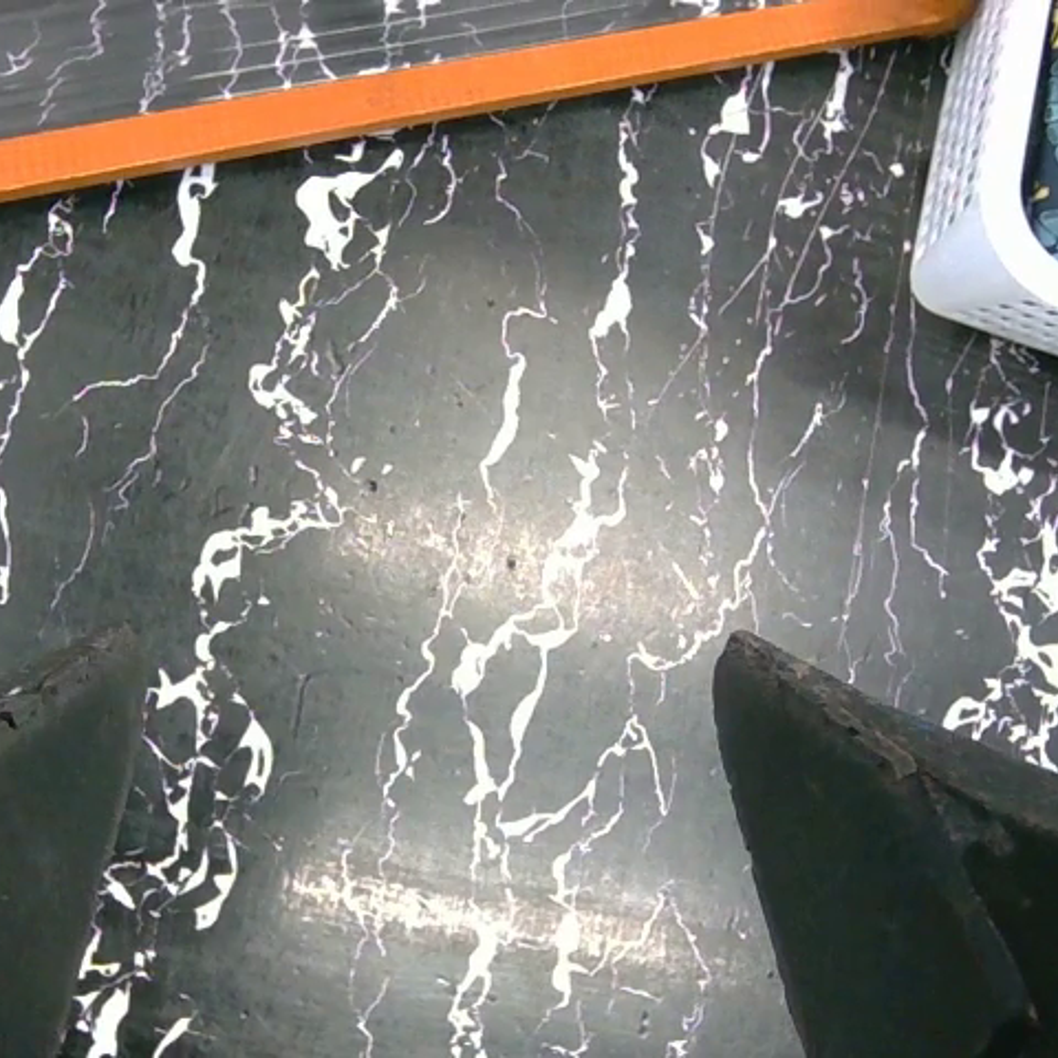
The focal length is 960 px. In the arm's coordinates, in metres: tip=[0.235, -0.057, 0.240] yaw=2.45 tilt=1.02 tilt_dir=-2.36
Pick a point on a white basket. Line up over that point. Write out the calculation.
White basket: at (992, 281)
Spot straight below the gripper: (337, 659)
Gap right in the picture ≈ 0.229 m
Gap up in the picture ≈ 0.138 m
Picture right, in the arm's axes = (cos(yaw), sin(yaw)) = (cos(2.45), sin(2.45)) = (-0.770, 0.638)
Picture up, in the arm's axes = (-sin(yaw), cos(yaw)) = (-0.638, -0.770)
Move = gap right × picture right + gap up × picture up = 0.229 × (-0.770, 0.638) + 0.138 × (-0.638, -0.770) = (-0.264, 0.040) m
New position = tip + move = (0.235, -0.057) + (-0.264, 0.040) = (-0.029, -0.017) m
Distance to move = √((-0.264)² + 0.040²) = 0.267 m
Lined up before the move (within 0.02 m)? 0.267 ≥ 0.02, so no
